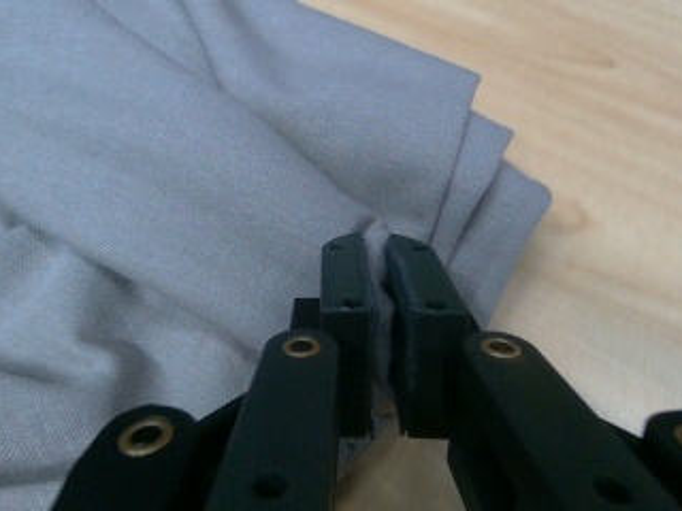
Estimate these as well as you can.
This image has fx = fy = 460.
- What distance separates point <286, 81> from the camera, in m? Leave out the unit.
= 0.124
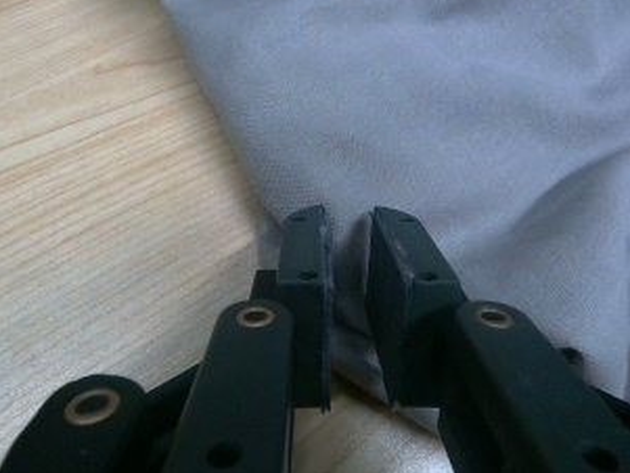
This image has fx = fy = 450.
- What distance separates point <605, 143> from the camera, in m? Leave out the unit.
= 0.133
